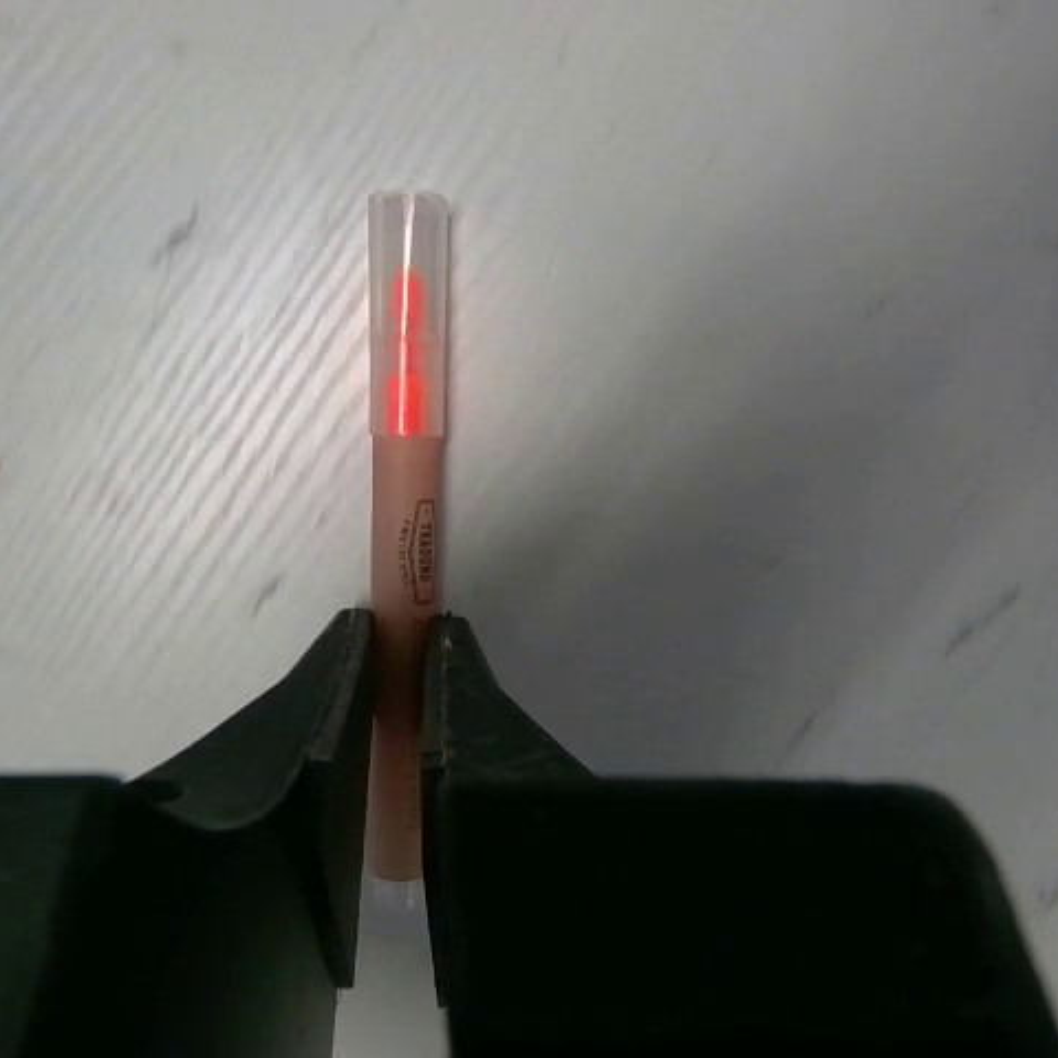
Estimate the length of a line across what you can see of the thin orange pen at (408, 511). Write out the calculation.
Actual size: about 11.8 cm
Edges: (408, 192), (408, 880)
Size in the image = 880 - 192 = 688 px
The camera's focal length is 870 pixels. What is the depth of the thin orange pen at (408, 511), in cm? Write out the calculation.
Distance from the camera = focal length * actual size / size in the image = 870 * 11.8 / 688 = 14.9 cm
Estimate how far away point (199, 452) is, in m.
0.148
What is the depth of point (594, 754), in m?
0.154
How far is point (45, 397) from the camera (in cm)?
14.8
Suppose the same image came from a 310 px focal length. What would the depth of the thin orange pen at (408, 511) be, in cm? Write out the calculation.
Distance from the camera = focal length * actual size / size in the image = 310 * 11.8 / 688 = 5.3 cm
